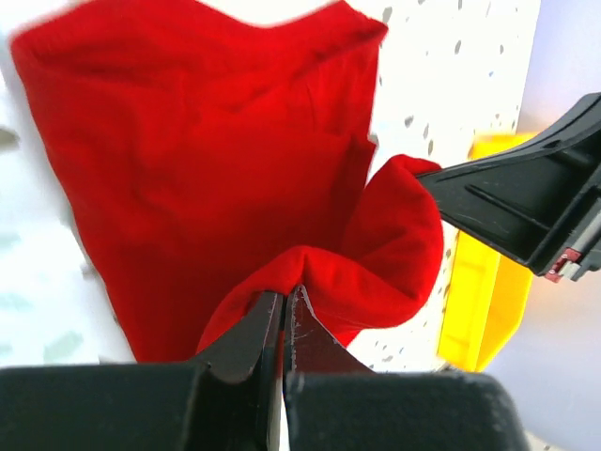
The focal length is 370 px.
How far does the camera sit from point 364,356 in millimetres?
425

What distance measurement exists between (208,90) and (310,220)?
0.383ft

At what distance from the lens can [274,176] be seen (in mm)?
250

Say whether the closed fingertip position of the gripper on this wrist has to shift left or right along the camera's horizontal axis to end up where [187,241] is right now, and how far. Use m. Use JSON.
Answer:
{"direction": "left", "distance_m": 0.062}

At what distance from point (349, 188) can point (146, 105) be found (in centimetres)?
16.9

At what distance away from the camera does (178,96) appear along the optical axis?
0.193 metres

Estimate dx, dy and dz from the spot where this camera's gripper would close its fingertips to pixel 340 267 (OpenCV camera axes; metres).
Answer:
(0.022, -0.008, 0.005)

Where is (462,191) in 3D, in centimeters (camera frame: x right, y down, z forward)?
(8.8, -2.1, 20.6)

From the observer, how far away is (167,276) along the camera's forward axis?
210mm

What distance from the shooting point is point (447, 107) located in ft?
1.367

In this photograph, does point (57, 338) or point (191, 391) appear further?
point (57, 338)

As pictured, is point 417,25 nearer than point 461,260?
Yes

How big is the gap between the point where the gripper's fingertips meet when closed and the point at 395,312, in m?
0.051

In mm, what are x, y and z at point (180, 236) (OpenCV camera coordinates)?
(-72, 4, 210)

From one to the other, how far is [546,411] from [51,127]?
0.928 m

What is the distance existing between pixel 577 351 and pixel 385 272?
0.705 m

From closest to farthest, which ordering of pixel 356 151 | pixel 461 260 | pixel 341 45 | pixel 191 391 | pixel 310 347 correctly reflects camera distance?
1. pixel 191 391
2. pixel 310 347
3. pixel 341 45
4. pixel 356 151
5. pixel 461 260

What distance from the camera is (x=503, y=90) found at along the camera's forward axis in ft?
1.721

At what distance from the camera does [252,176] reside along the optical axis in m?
0.237

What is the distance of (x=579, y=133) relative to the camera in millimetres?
181

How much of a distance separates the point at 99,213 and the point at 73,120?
44 millimetres

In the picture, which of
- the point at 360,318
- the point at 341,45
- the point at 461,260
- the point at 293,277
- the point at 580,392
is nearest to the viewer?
the point at 293,277

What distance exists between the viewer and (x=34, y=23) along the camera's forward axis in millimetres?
149

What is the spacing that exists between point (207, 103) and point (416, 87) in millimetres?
236

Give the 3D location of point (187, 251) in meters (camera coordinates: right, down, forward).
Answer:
(-0.070, 0.013, 0.215)

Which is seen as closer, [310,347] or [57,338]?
[310,347]

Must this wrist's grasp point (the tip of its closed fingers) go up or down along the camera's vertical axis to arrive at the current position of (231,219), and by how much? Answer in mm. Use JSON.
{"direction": "up", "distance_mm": 30}
